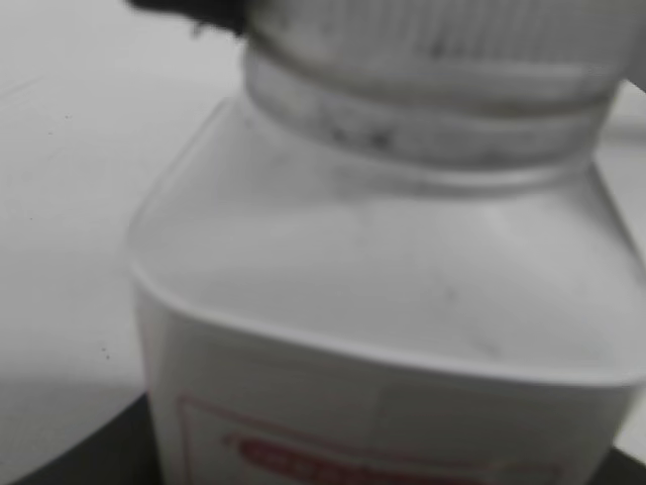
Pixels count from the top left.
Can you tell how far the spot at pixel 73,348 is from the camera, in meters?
0.143m or so.

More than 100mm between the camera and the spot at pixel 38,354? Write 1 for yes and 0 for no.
1

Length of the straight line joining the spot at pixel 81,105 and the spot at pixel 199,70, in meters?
Best guess: 0.085m.

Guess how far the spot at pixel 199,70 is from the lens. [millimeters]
330mm from the camera.

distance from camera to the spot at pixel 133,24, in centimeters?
38.4cm or so.

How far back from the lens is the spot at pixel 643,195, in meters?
Around 0.255m.

